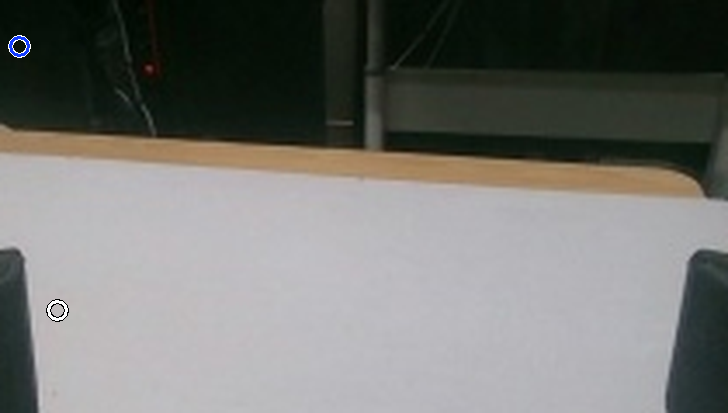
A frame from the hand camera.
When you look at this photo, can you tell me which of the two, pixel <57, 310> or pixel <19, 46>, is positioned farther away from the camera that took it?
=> pixel <19, 46>
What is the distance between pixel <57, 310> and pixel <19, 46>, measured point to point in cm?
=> 138.8 cm
